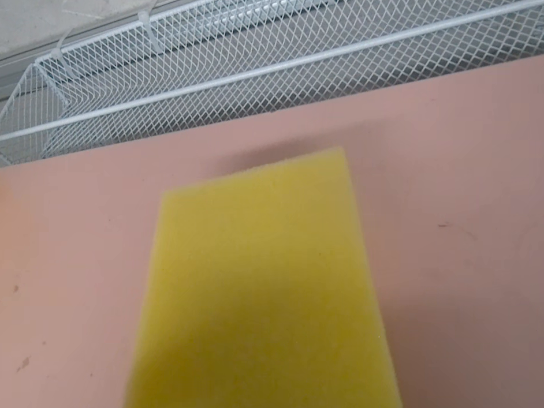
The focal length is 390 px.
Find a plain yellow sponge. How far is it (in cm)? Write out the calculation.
Location: (256, 337)
Opposite edges: (129, 376), (383, 328)
Apparent size = √((383 - 129)² + (376 - 328)²) = 258 px
Physical size ≈ 6.5 cm
Depth = focal length · physical size / apparent size = 390 · 6.5 / 258 = 9.8 cm
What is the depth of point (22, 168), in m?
0.25
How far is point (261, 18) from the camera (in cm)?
30.2
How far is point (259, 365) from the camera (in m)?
0.09
